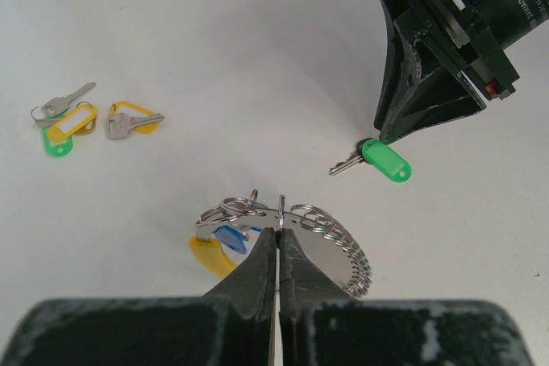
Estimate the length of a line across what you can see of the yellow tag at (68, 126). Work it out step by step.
Physical span: about 4.7 cm
Edge pixels: (51, 139), (94, 107)
Span in the image = sqrt((94 - 51)^2 + (139 - 107)^2) = 54 px
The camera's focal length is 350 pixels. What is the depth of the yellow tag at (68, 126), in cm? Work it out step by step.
Depth = focal length * physical span / span in the image = 350 * 4.7 / 54 = 30.5 cm
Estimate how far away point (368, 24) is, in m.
0.370
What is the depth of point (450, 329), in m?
0.032
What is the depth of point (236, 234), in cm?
15.2
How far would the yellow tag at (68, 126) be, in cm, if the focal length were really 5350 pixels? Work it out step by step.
Depth = focal length * physical span / span in the image = 5350 * 4.7 / 54 = 465.6 cm
